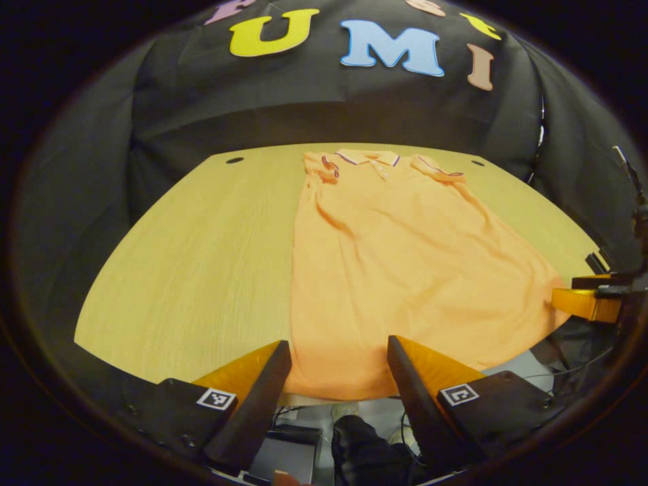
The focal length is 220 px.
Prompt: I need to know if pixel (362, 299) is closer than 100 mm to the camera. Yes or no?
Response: no

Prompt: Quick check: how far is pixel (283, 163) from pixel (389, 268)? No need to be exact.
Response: 457 mm

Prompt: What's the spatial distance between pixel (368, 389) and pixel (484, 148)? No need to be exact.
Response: 1072 mm

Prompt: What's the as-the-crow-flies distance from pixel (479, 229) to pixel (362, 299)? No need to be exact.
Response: 244 mm

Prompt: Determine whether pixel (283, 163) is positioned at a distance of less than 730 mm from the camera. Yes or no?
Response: yes

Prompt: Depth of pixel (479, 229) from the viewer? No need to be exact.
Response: 283 mm

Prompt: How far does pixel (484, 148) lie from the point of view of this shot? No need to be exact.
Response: 683 mm

